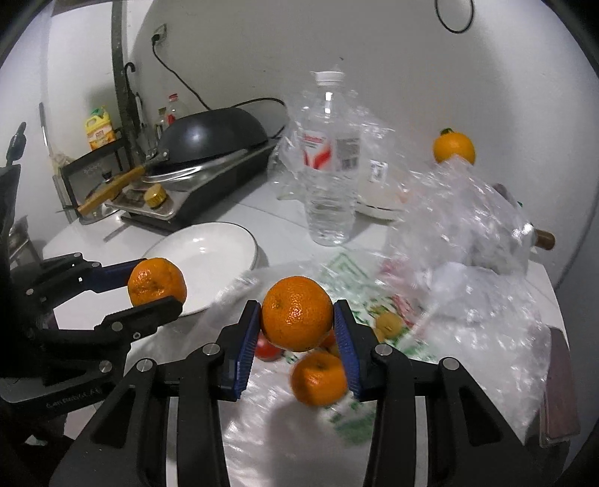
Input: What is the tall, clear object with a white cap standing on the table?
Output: A plastic bottle
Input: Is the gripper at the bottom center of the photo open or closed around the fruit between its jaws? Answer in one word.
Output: Closed
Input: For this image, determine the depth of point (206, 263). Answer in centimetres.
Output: 29.8
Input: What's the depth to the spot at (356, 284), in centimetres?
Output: 23.8
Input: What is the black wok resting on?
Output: The black wok is resting on a stove.
